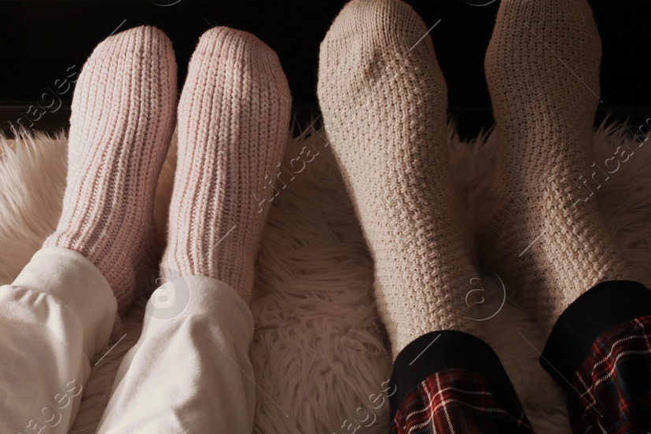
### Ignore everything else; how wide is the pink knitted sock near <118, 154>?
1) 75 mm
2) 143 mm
1)

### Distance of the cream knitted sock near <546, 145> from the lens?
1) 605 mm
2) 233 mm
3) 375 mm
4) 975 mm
4)

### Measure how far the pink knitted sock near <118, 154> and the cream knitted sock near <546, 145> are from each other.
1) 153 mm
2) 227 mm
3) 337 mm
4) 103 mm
3)

